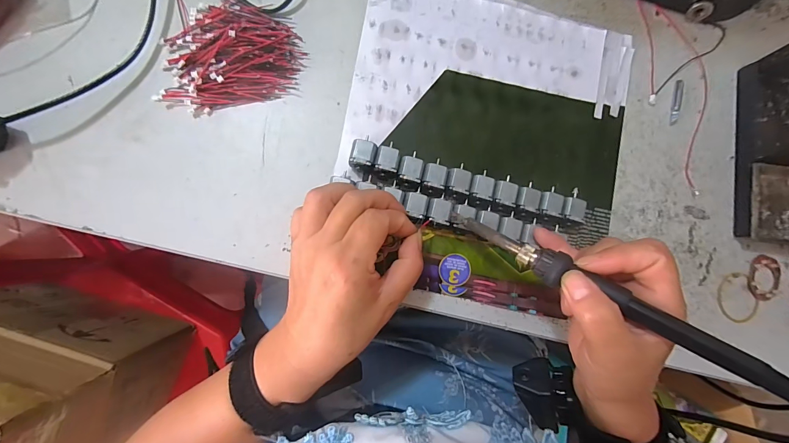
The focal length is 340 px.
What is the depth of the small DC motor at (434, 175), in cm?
27.3
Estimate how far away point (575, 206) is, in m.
0.277
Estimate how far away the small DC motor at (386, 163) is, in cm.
27.2
